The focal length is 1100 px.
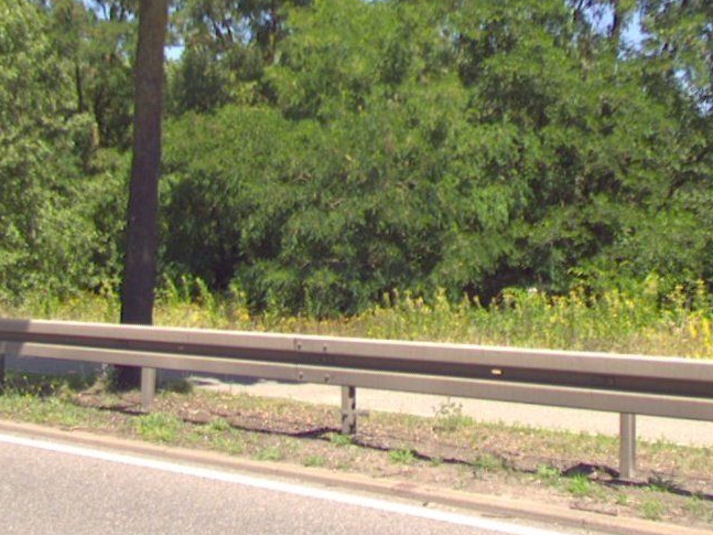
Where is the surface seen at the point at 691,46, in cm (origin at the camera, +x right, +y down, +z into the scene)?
(592, -381, 1980)

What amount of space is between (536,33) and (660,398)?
1544 cm

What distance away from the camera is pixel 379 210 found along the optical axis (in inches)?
696

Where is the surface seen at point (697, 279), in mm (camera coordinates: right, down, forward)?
(5585, 185, 18538)

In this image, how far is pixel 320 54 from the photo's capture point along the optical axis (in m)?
21.8

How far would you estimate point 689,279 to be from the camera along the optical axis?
1848 centimetres

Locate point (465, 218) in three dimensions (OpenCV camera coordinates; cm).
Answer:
(186, -83, 1911)

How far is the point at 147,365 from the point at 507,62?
13413 mm

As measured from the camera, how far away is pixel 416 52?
73.4 ft

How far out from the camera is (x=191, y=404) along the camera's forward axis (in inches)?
365

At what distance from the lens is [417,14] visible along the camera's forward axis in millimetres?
22973

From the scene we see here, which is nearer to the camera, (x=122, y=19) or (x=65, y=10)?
(x=65, y=10)

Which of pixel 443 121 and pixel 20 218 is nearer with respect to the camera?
pixel 443 121

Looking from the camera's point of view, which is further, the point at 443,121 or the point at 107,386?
the point at 443,121

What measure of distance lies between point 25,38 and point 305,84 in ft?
20.0

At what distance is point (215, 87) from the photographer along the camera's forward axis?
2762cm

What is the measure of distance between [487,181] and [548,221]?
107 inches

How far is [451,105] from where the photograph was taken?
1969 cm

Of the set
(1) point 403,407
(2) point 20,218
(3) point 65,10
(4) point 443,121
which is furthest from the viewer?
(3) point 65,10

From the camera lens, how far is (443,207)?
18540 millimetres

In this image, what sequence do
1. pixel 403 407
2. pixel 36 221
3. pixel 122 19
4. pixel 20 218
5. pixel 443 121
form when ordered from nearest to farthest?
pixel 403 407 < pixel 443 121 < pixel 20 218 < pixel 36 221 < pixel 122 19

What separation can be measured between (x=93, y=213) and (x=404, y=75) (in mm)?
8850

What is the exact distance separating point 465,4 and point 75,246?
9.28 m
